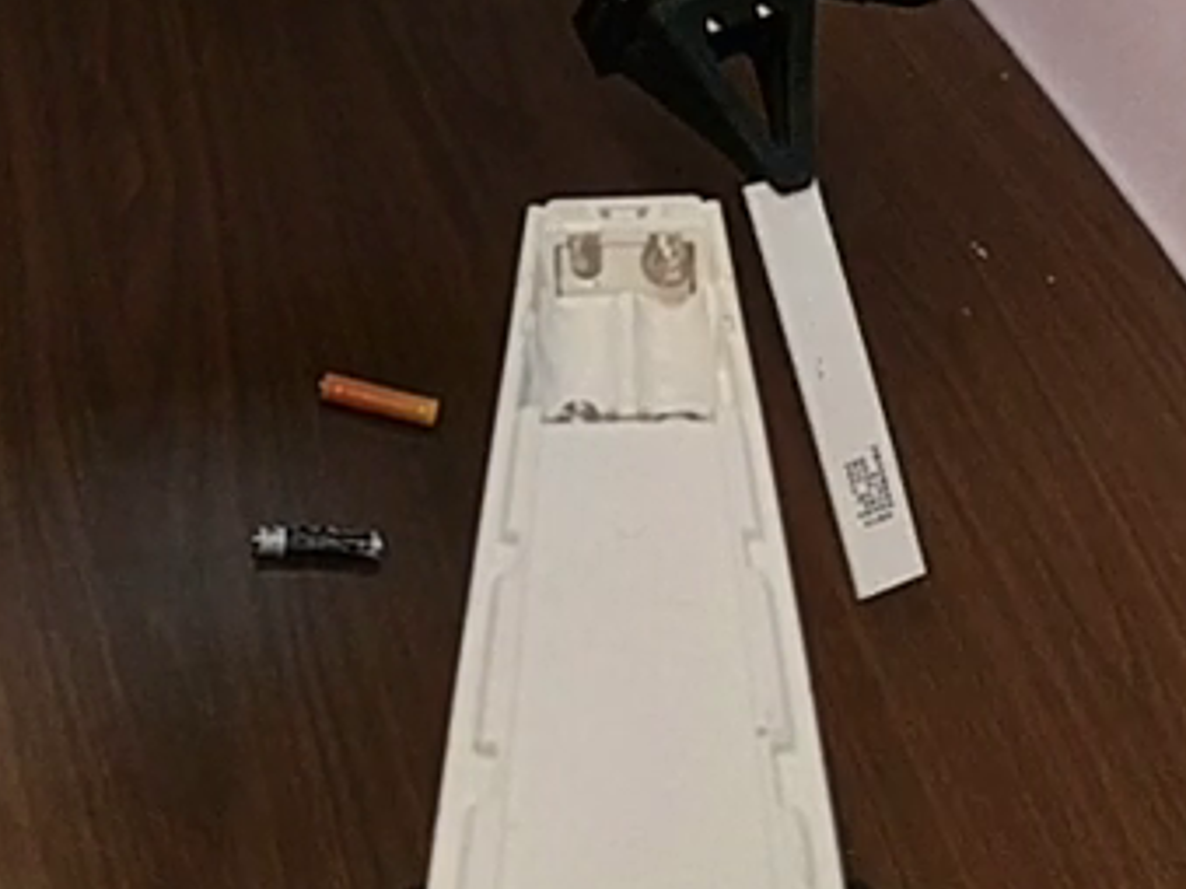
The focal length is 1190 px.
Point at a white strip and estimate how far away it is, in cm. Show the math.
Pixel: (823, 334)
Edge pixels: (784, 196), (895, 587)
Size in pixels = sqrt((895 - 784)**2 + (587 - 196)**2) = 406 px
Real size ~ 14.5 cm
Depth = focal length * real size / size in pixels = 1190 * 14.5 / 406 = 42.5 cm
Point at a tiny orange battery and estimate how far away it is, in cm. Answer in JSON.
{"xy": [351, 393], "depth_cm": 42.3}
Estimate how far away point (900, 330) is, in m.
0.57
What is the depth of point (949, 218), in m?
0.65
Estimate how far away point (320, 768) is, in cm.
33.6
